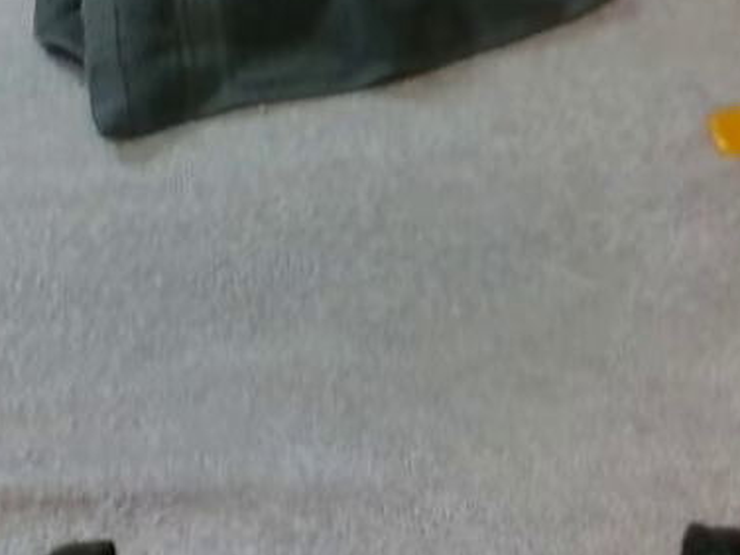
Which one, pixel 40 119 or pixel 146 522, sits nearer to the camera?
pixel 146 522

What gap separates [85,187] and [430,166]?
0.537 feet

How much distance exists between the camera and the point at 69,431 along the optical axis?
0.480 metres

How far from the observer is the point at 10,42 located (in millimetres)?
630

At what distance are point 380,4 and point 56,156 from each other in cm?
17.6

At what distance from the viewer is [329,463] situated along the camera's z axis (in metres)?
0.452

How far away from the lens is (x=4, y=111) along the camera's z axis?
0.601 m

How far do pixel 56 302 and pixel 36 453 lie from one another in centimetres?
8.2

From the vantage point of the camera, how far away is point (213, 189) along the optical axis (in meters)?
0.564

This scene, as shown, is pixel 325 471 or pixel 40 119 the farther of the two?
pixel 40 119

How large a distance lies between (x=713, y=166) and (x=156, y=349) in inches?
10.13

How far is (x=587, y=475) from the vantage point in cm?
43.3

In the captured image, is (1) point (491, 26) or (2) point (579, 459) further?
(1) point (491, 26)

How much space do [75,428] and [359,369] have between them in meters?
0.117

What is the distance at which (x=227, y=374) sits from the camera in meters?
0.491

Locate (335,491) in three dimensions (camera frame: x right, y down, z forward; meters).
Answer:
(-0.013, 0.079, 0.443)

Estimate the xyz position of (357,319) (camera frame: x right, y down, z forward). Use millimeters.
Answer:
(-5, 18, 503)

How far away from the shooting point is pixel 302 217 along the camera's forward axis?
0.550 metres

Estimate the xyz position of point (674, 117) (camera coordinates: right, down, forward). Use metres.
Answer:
(0.141, -0.075, 0.567)

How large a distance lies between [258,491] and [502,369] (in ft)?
0.353

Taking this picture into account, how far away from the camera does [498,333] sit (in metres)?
0.487
